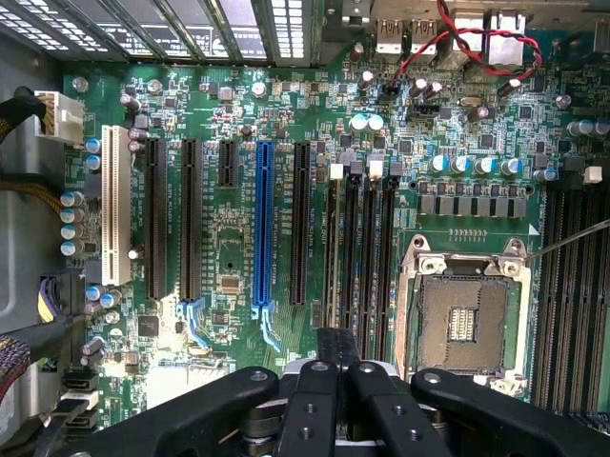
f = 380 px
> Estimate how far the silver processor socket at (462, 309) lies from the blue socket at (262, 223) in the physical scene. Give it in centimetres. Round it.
12 cm
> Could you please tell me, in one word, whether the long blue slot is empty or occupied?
Empty
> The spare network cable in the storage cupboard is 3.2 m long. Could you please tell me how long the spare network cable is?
3.2 m long
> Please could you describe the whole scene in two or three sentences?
A green circuit board fitted with black, white and blue slots lies inside an open metal computer case. A metal-framed processor socket sits towards the right, and bundles of cables come in from the left. A black gripper reaches in from the bottom edge of the view.
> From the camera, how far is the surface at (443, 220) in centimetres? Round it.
21 cm
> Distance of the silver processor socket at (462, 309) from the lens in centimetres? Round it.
21 cm
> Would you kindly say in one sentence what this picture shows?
A black gripper is positioned over a green computer motherboard inside a metal case.
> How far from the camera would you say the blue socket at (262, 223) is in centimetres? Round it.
21 cm
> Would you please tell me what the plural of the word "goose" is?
The plural of "goose" is "geese".
